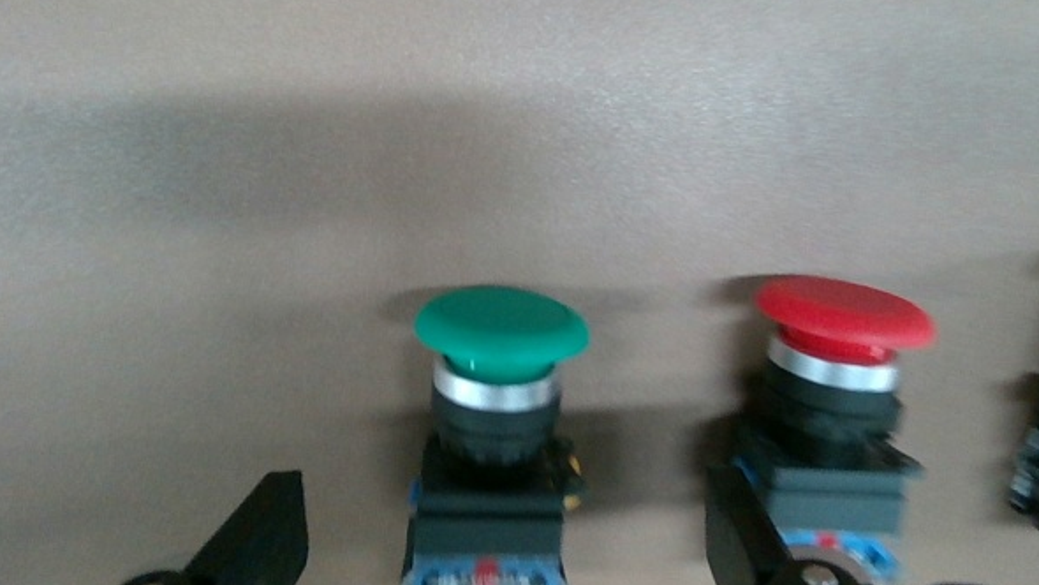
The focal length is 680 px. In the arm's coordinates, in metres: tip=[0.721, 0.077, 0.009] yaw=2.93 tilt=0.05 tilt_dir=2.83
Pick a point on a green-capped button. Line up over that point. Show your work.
Green-capped button: at (501, 335)
Where the gripper would land: (505, 480)
Gap right in the picture ~ 0.000 m
Gap up in the picture ~ 0.040 m
Picture right, in the arm's axes = (cos(yaw), sin(yaw)) = (cos(2.93), sin(2.93)) = (-0.978, 0.210)
Picture up, in the arm's axes = (-sin(yaw), cos(yaw)) = (-0.210, -0.978)
Move = gap right * picture right + gap up * picture up = 0.000 * (-0.978, 0.210) + 0.040 * (-0.210, -0.978) = (-0.008, -0.039) m
Target = tip + move = (0.721, 0.077) + (-0.008, -0.039) = (0.713, 0.038) m
Length of the move = sqrt((-0.008)**2 + (-0.039)**2) = 0.040 m
Lined up before moving (within 0.02 m)? 0.040 >= 0.02, so no
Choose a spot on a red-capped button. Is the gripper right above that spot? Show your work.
Red-capped button: at (840, 321)
Where the gripper would land: (505, 480)
Gap right in the picture ~ 0.074 m
Gap up in the picture ~ 0.040 m
Picture right, in the arm's axes = (cos(yaw), sin(yaw)) = (cos(2.93), sin(2.93)) = (-0.978, 0.210)
Picture up, in the arm's axes = (-sin(yaw), cos(yaw)) = (-0.210, -0.978)
Move = gap right * picture right + gap up * picture up = 0.074 * (-0.978, 0.210) + 0.040 * (-0.210, -0.978) = (-0.081, -0.024) m
Target = tip + move = (0.721, 0.077) + (-0.081, -0.024) = (0.640, 0.053) m
Length of the move = sqrt((-0.081)**2 + (-0.024)**2) = 0.084 m
Lined up (within 0.02 m)? 0.084 >= 0.02, so no
